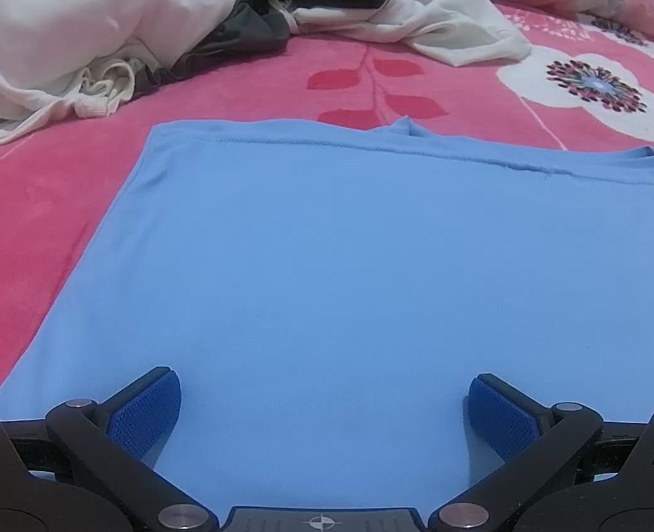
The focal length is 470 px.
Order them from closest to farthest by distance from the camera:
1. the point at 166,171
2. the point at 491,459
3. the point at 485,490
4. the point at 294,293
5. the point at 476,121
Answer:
the point at 485,490
the point at 491,459
the point at 294,293
the point at 166,171
the point at 476,121

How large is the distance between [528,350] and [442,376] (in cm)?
3.8

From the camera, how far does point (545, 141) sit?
0.32 metres

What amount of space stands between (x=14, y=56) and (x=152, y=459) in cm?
32.1

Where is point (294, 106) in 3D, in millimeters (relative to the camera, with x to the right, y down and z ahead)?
(-24, -119, 340)

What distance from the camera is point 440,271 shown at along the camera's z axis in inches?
7.79

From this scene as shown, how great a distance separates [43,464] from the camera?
81mm

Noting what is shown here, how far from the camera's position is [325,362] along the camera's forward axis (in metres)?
0.16

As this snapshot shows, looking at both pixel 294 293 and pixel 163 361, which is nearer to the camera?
pixel 163 361

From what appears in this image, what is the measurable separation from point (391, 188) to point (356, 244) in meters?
0.05

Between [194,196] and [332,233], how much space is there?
7.1 centimetres

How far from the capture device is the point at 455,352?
16.6 centimetres

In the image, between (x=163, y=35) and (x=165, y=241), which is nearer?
(x=165, y=241)

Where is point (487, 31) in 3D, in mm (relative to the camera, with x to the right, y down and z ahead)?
(169, -247, 439)

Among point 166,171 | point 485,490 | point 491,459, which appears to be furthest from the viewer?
point 166,171

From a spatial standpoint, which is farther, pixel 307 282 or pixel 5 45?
pixel 5 45

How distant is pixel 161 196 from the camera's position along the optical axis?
0.22m

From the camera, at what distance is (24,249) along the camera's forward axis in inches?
7.92

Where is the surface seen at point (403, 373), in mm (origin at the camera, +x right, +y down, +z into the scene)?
(26, 36, 159)

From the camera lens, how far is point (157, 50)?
1.203ft

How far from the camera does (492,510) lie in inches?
2.45

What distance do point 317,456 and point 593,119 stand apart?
1.260 ft

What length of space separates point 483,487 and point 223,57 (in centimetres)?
42.2
